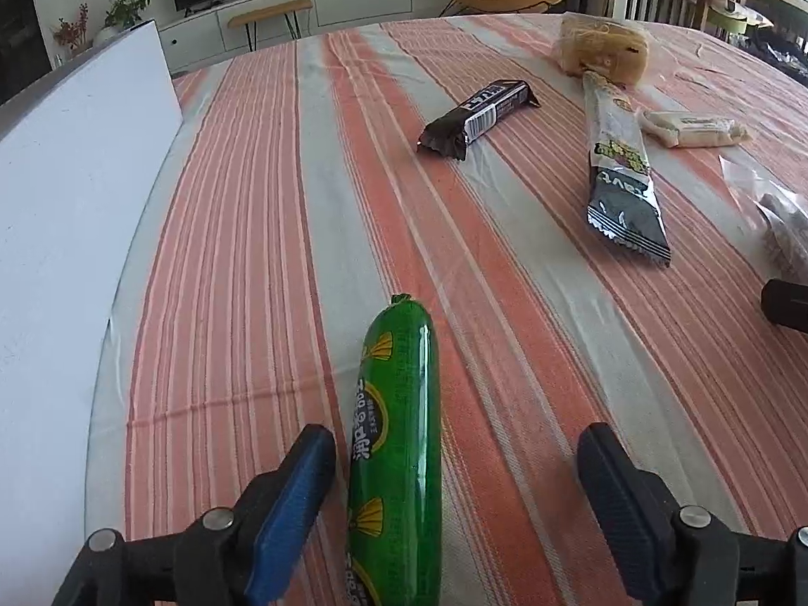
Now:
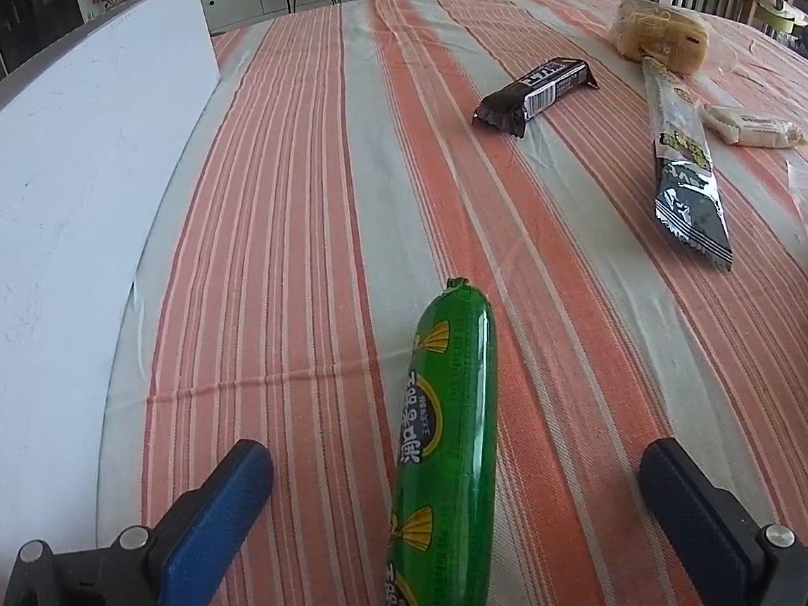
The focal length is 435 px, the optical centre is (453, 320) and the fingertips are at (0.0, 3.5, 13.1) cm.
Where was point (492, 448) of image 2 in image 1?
[436, 445]
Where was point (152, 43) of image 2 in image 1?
[117, 91]
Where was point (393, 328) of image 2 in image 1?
[346, 345]
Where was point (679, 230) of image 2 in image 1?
[614, 233]
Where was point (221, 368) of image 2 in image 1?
[192, 392]
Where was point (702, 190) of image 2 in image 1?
[638, 194]
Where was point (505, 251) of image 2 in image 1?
[447, 268]
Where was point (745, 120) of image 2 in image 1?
[685, 123]
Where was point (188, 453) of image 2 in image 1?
[167, 472]
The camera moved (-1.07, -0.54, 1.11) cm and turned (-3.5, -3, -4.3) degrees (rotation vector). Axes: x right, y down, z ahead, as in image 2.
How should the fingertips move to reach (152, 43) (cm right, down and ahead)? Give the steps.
Match in image 1: (117, 91)
Lens distortion: too large to triangulate
Depth by eye: about 16.0 cm
Right of the camera: about -16.8 cm
Down from the camera: about -15.4 cm
From the fingertips = (right, down, depth) - fingertips = (-16.8, -15.4, 16.0) - (0.0, 3.5, 13.1) = (-16.8, -18.9, 2.9) cm
If I closed now, would that point be between the fingertips? no
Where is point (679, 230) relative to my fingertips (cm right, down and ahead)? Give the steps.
Match in image 1: (614, 233)
Lens distortion: too large to triangulate
Depth by eye: about 14.9 cm
Right of the camera: about 8.7 cm
Down from the camera: about -3.5 cm
From the fingertips = (right, down, depth) - fingertips = (8.7, -3.5, 14.9) - (0.0, 3.5, 13.1) = (8.7, -7.0, 1.8) cm
If I closed now, would that point be between the fingertips? no
